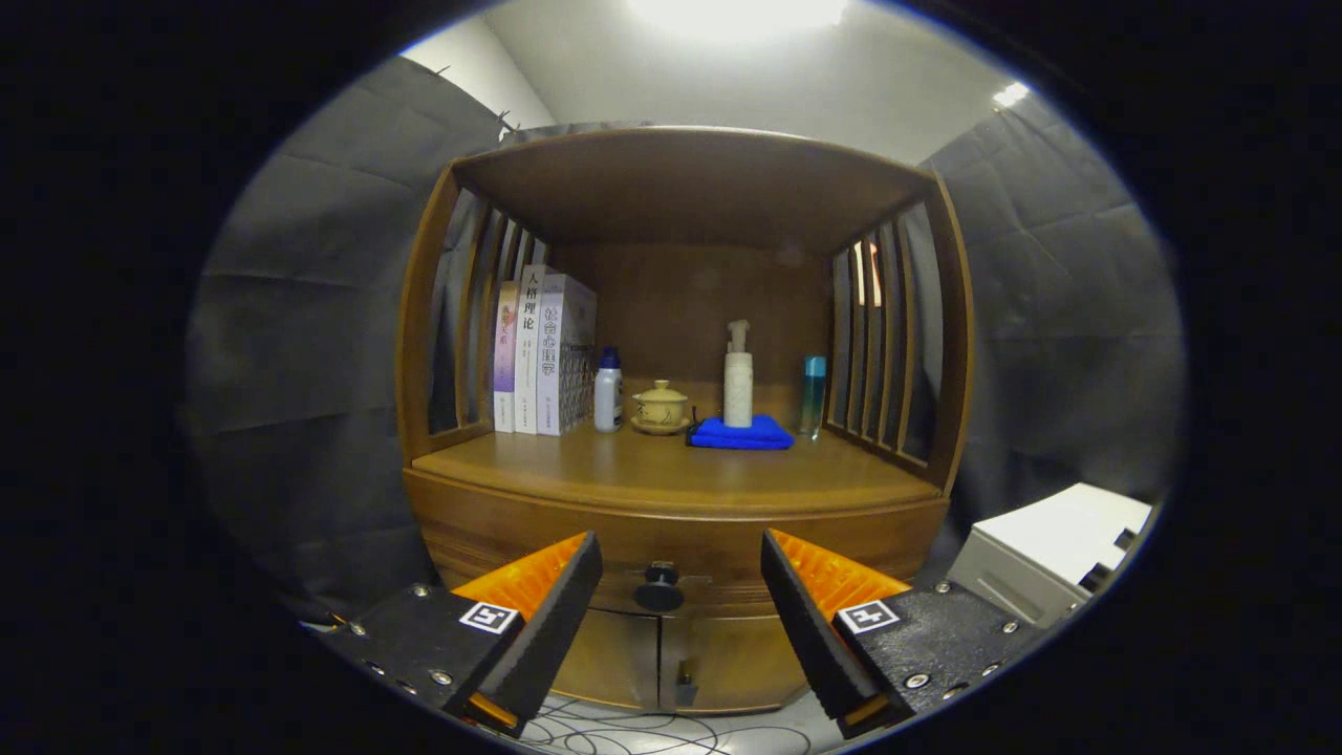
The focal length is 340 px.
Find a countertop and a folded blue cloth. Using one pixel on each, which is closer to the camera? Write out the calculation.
Countertop: at (671, 472), depth ≈ 34.0 cm
Folded blue cloth: at (741, 433), depth ≈ 44.7 cm
Depths: 34.0 < 44.7
Closer to the camera: countertop
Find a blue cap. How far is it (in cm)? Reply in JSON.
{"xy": [610, 360], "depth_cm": 48.4}
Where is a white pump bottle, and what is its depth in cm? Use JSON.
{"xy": [737, 380], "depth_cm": 51.1}
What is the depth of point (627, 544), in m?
0.25
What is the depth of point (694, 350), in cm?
59.6
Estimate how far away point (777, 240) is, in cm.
51.8
